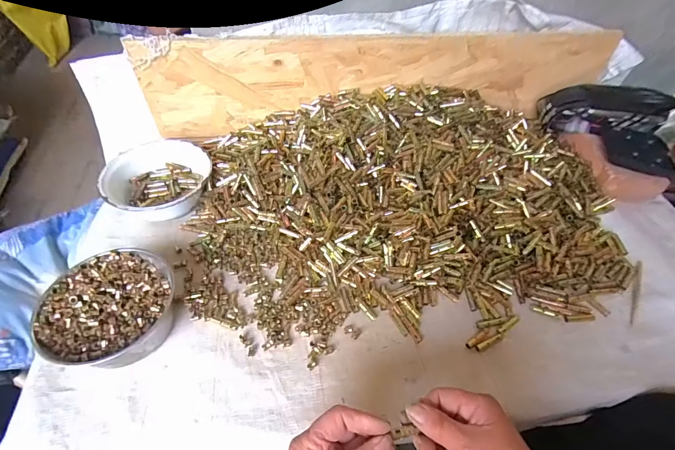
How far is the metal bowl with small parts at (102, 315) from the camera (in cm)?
47.2
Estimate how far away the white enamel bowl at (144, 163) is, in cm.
63.2
